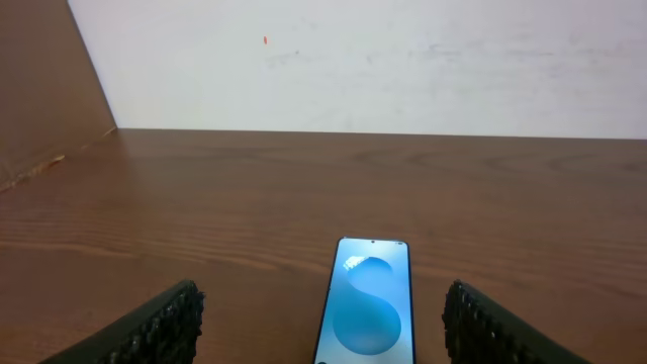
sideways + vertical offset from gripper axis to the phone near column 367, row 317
Shift 1.4 inches to the right and 5.8 inches down.
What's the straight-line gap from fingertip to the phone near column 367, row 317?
Around 7.6 inches to the phone near column 367, row 317.
